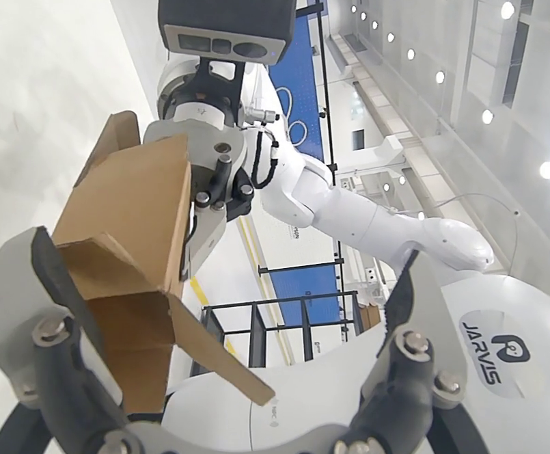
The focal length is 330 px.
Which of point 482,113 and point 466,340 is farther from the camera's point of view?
point 482,113

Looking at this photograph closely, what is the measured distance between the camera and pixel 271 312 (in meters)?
3.606

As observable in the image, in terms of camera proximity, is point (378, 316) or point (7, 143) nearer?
point (7, 143)

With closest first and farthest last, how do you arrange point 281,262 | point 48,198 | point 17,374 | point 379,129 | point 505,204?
1. point 17,374
2. point 48,198
3. point 281,262
4. point 505,204
5. point 379,129

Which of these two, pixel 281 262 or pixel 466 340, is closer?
pixel 466 340

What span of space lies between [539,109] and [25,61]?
5.088 metres

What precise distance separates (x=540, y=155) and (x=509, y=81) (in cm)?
108.0

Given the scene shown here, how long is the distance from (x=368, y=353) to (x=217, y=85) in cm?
38.4

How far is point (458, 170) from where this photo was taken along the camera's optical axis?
5214 mm

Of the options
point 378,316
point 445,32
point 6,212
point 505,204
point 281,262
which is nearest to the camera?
point 6,212

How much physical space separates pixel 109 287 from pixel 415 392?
0.109m

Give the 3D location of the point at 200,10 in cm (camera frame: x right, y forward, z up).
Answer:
(-3.5, 15.3, 10.3)

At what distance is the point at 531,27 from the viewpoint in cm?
384.6

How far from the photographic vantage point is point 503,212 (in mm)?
4612

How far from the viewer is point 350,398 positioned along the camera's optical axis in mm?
417

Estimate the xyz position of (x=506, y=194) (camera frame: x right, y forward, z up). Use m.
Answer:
(3.049, 4.522, 0.426)

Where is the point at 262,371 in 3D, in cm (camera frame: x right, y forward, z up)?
(-2.2, 54.4, -24.5)

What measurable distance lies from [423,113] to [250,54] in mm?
6345

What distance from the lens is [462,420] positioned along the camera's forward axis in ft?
0.256

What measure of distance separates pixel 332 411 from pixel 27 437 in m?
0.419

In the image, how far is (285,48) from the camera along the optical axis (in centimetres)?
17.1

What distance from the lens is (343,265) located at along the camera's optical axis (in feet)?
14.665

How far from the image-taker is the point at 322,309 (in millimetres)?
3332
